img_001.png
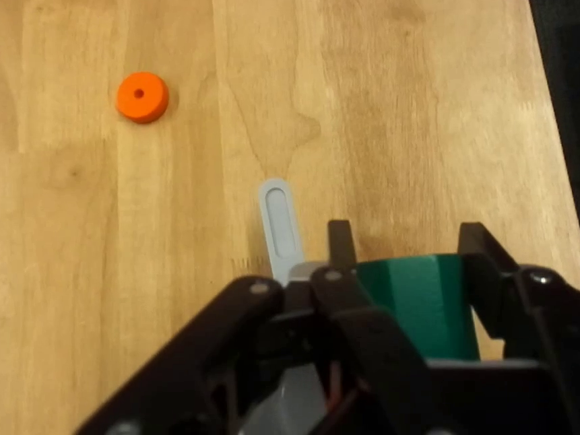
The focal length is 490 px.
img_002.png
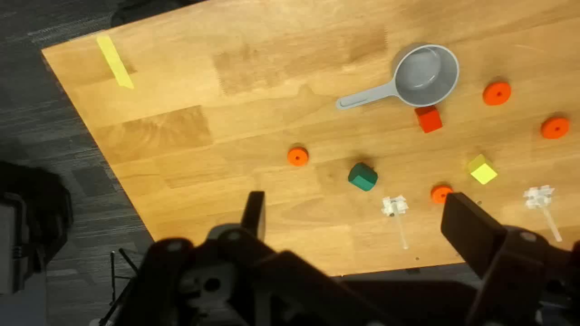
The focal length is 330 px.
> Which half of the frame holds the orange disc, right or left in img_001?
left
